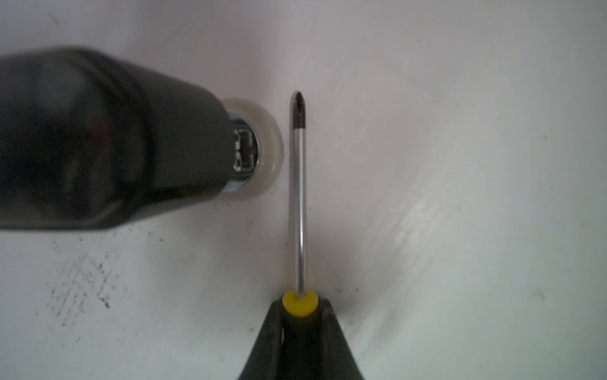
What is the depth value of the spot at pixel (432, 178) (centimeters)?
approximately 8.1 centimeters
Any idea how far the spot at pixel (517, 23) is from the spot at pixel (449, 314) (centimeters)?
approximately 10.0 centimeters
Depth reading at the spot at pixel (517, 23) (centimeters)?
approximately 7.1 centimeters
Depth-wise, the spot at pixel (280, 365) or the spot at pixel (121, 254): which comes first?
the spot at pixel (280, 365)
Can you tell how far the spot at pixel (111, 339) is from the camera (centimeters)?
approximately 10.9 centimeters
